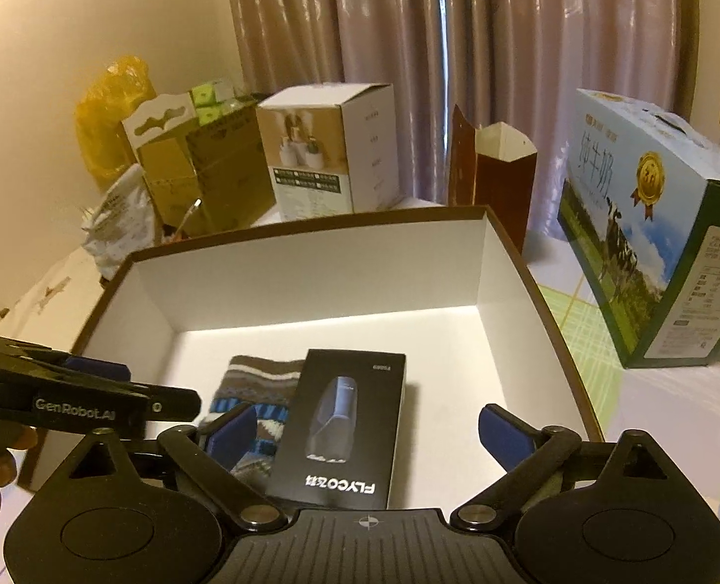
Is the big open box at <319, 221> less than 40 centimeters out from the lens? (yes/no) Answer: Yes
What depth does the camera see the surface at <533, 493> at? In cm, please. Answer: 6
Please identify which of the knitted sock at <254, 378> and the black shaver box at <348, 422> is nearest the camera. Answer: black shaver box
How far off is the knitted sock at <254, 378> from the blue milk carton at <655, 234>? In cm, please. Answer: 37
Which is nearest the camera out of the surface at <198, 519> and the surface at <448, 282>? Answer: surface at <198, 519>
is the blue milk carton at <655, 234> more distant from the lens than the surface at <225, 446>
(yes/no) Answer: Yes
